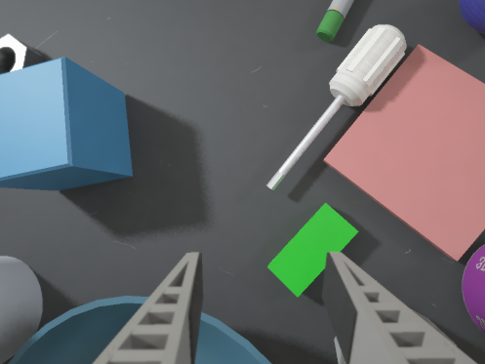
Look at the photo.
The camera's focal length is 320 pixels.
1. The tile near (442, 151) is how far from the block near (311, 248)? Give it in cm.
About 8.1 cm.
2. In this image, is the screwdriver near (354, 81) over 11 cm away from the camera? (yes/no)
Yes.
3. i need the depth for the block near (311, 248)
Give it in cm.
I'd estimate 16.4 cm.
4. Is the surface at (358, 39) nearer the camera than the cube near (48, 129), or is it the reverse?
The closer one is the cube near (48, 129).
